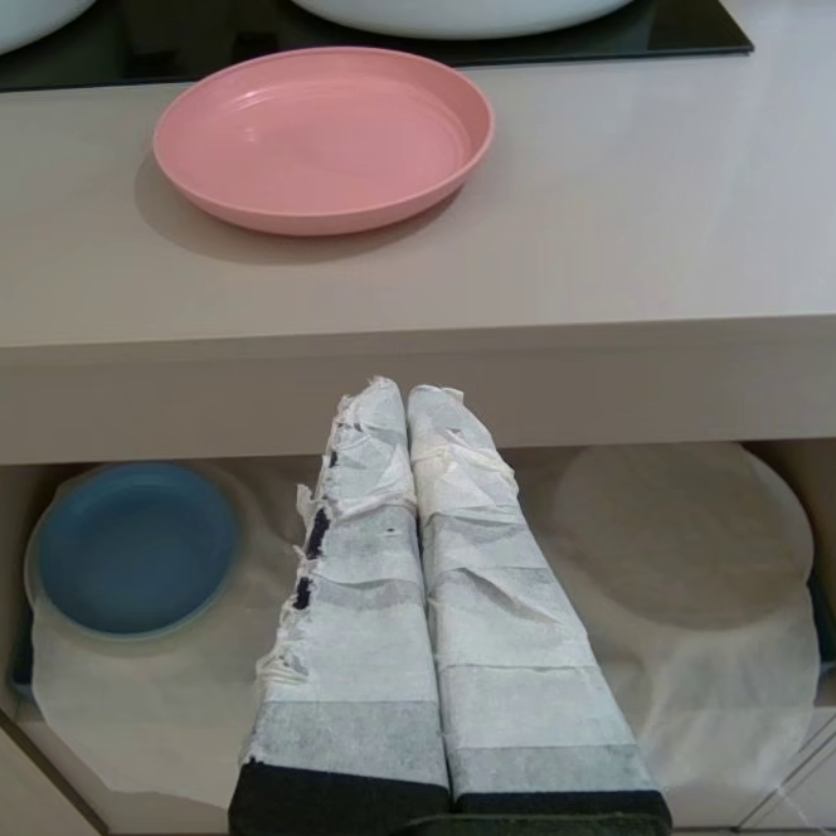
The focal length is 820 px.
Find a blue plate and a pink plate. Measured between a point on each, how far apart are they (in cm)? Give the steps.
Blue plate: at (141, 530), depth ~ 84.3 cm
Pink plate: at (320, 140), depth ~ 51.5 cm
Difference across the image ~ 33.4 cm
Depth difference = 84.3 - 51.5 = 32.8 cm
Straight-line distance = sqrt(difference across the image**2 + depth difference**2) = sqrt(33.4**2 + 32.8**2) = 46.8 cm
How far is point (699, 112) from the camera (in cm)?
52.4
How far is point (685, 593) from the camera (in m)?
0.767
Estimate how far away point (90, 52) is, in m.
0.618
